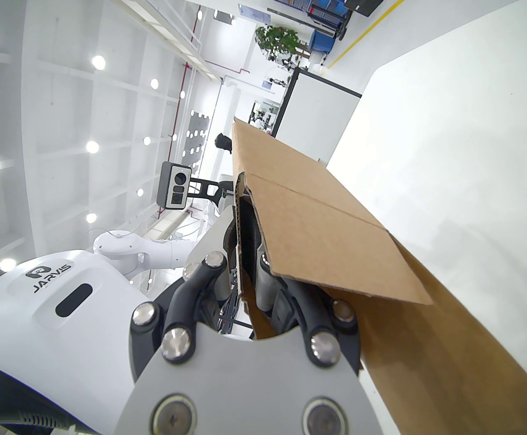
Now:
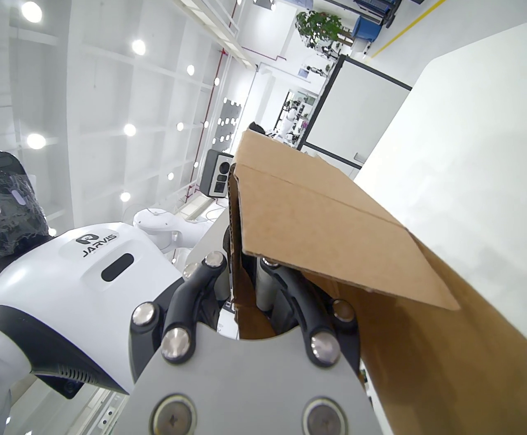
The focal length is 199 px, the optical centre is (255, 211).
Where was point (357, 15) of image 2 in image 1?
[312, 29]
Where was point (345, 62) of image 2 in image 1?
[300, 74]
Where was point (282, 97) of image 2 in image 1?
[248, 108]
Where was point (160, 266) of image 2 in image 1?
[123, 294]
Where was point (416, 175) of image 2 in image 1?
[372, 177]
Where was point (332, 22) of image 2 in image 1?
[290, 36]
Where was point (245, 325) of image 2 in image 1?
on the gripper
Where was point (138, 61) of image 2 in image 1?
[98, 77]
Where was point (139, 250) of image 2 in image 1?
[98, 279]
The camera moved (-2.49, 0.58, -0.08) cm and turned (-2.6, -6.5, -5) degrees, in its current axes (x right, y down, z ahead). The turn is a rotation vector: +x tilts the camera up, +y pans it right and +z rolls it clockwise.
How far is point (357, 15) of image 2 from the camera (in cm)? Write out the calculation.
Same point in image 1: (312, 29)
Lens distortion: too large to triangulate
Depth by eye ≈ 345.6 cm
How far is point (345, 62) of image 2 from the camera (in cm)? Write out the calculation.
Same point in image 1: (300, 74)
Lens distortion: too large to triangulate
Depth by eye ≈ 77.1 cm
